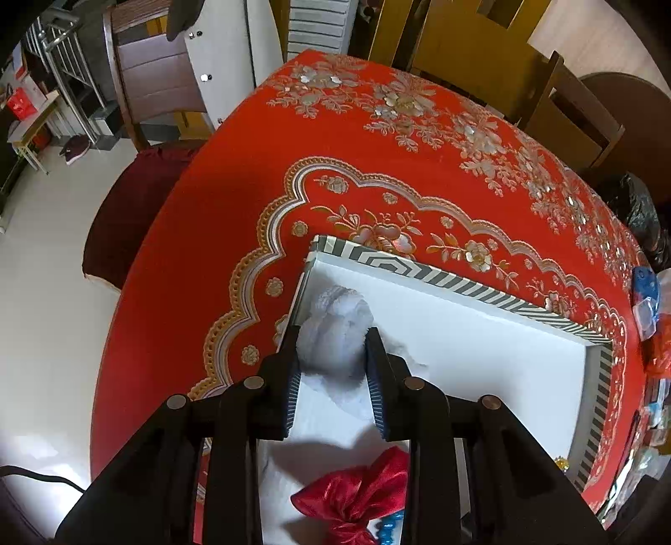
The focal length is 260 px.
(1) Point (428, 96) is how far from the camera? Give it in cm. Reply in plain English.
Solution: Looking through the camera, point (428, 96) is about 26.5 cm away.
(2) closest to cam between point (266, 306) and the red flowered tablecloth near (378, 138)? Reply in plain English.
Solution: Between point (266, 306) and the red flowered tablecloth near (378, 138), the one closer to the camera is point (266, 306).
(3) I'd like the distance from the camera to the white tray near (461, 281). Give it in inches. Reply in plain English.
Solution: The z-distance from the camera to the white tray near (461, 281) is 5.6 in.
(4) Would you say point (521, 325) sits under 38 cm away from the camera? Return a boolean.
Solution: True
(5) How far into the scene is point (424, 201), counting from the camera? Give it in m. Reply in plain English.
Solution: The distance between the lens and point (424, 201) is 0.199 m.
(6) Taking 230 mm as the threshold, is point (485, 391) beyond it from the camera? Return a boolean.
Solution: False
